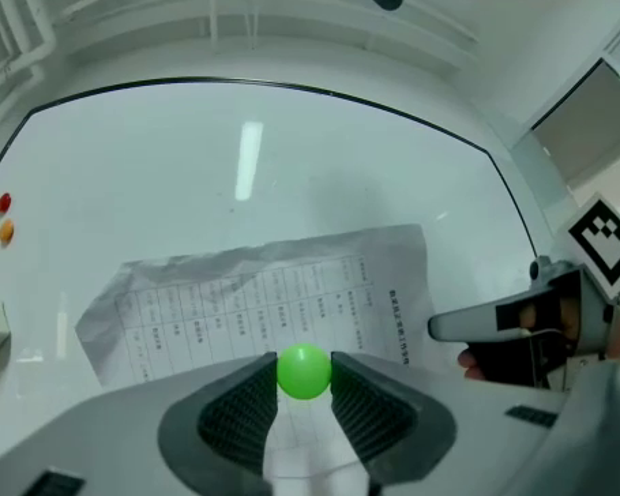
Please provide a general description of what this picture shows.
The picture shows a wrinkled sheet of paper printed with a table on a glossy white surface, with a gripper and a ball in the foreground and a second handheld gripper bearing a black-and-white marker at the right.
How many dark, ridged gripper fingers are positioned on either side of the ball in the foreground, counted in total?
Two fingers
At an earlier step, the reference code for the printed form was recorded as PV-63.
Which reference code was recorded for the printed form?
The reference code recorded for the printed form was PV-63.
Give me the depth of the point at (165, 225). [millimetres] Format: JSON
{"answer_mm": 173}
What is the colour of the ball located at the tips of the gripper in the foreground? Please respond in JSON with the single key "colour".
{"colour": "green"}
